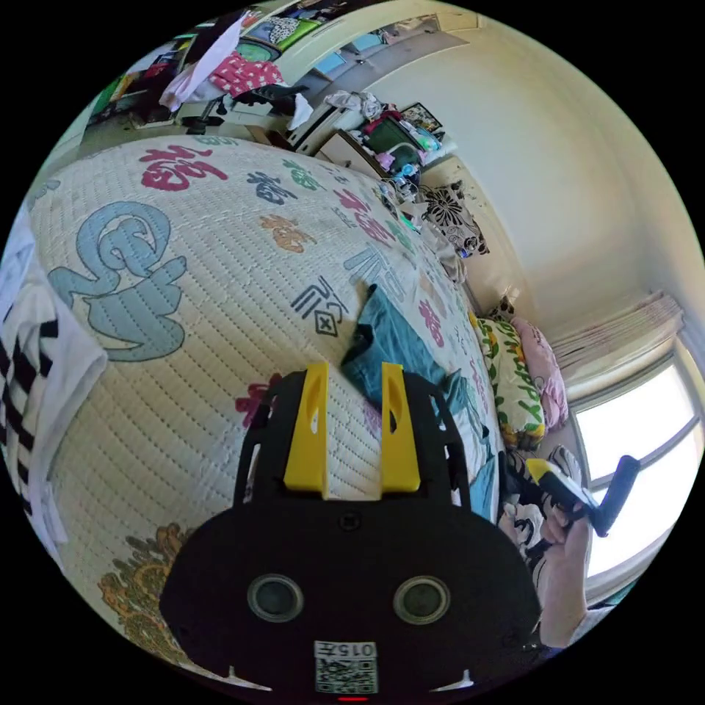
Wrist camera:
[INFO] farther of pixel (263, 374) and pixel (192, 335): pixel (263, 374)
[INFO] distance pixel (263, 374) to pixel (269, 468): 0.101m
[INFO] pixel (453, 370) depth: 0.515m
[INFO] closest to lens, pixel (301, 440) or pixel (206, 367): pixel (301, 440)
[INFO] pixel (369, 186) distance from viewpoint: 0.692m
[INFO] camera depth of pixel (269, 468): 0.064m
